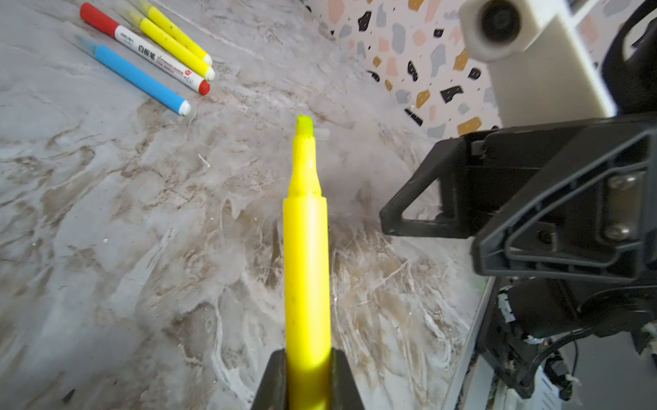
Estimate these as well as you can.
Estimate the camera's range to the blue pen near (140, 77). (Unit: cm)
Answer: 26.8 cm
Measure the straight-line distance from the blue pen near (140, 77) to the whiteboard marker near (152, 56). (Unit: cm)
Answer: 4.5 cm
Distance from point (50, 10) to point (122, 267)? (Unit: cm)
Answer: 28.9 cm
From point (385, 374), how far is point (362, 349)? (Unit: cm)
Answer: 2.7 cm
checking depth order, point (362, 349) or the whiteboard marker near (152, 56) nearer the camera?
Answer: Point (362, 349)
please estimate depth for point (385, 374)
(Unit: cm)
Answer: 23.6 cm
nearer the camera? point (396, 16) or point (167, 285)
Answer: Point (167, 285)
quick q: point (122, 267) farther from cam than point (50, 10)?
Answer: No
